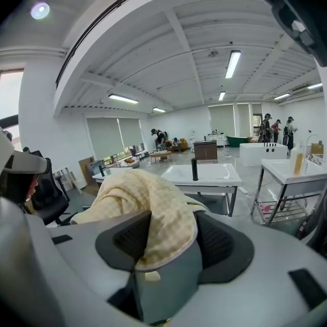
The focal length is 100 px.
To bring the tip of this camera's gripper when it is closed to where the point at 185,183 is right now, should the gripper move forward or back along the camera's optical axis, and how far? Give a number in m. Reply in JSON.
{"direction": "forward", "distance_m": 0.647}

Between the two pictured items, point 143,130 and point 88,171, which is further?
point 143,130

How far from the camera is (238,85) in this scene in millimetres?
2562

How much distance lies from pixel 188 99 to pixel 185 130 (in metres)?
1.731

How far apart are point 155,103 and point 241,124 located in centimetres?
473.0

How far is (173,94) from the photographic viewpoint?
12.063ft

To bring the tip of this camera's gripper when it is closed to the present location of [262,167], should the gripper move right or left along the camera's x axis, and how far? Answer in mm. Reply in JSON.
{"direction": "right", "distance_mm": 1083}

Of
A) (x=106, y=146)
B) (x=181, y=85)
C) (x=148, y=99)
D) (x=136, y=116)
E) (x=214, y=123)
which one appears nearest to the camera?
(x=181, y=85)

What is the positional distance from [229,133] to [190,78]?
364.0 cm

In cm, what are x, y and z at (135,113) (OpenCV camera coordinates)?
(-172.7, -297.2, 533.5)

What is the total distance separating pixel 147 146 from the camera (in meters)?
6.182

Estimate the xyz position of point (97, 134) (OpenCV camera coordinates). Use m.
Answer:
(-2.741, -1.202, 3.592)

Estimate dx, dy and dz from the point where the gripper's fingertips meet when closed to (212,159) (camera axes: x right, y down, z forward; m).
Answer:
(1.663, -0.198, 2.901)

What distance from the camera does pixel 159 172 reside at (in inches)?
128.32

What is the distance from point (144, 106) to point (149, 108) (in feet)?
1.813

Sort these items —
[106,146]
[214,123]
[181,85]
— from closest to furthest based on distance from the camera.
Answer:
[181,85] < [106,146] < [214,123]

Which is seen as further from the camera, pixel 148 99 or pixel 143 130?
pixel 143 130

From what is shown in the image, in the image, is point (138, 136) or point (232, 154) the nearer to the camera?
point (232, 154)

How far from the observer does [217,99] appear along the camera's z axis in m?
4.016

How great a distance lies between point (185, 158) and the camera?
4237 millimetres

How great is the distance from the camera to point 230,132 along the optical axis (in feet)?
14.614

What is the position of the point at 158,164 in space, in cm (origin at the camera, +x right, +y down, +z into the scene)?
(-23.6, 4.2, 415.8)

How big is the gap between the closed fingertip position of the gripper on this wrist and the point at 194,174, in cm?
65.2

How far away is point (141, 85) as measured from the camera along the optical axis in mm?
2547

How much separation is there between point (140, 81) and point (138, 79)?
127mm

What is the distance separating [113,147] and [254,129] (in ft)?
24.384

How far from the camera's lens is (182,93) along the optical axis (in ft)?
11.693
